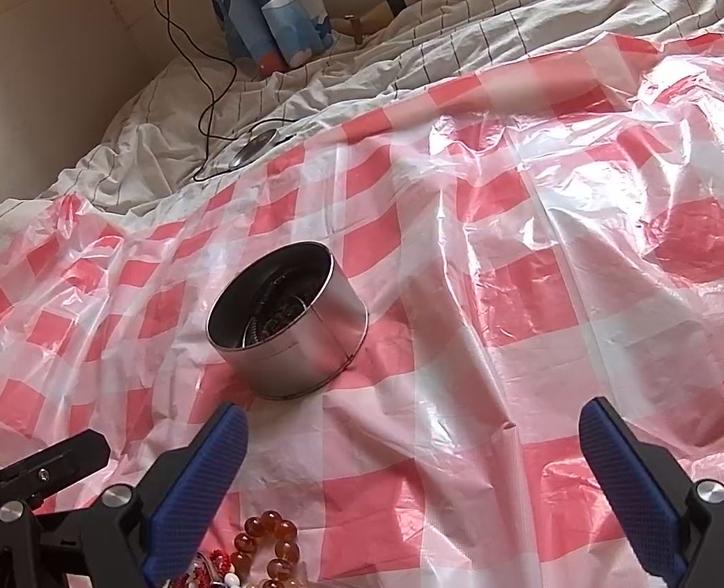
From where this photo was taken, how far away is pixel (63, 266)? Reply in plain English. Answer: Looks like 49.3cm.
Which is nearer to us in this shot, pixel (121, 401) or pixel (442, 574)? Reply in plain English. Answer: Should be pixel (442, 574).
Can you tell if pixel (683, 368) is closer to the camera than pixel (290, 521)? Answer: Yes.
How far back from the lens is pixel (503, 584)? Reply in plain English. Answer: About 11.9cm.
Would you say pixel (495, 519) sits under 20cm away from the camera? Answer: Yes.
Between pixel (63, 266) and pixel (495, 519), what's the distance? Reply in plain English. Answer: Roughly 59.9cm in a straight line.
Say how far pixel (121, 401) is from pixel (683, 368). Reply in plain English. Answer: It's about 42.2cm.
